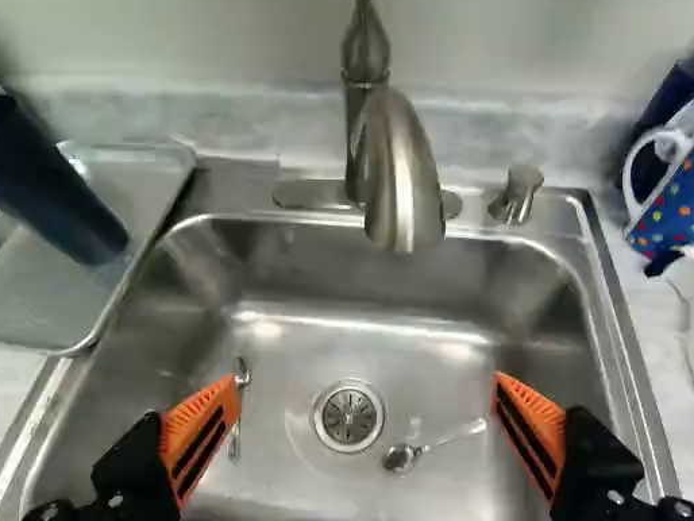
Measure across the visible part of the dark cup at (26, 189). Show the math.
True span ≈ 7.9 cm
Edge pixels: (8, 213), (58, 150)
Span in the image = √((58 − 8)² + (213 − 150)²) = 80 px
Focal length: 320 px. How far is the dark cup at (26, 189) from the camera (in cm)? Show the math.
Distance from the camera = focal length × true span ÷ span in the image = 320 × 7.9 ÷ 80 = 31.6 cm
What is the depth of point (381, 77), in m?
0.30
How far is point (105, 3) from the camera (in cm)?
36.5
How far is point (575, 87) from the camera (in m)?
0.39
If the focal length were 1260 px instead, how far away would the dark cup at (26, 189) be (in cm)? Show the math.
Distance from the camera = focal length × true span ÷ span in the image = 1260 × 7.9 ÷ 80 = 124.4 cm
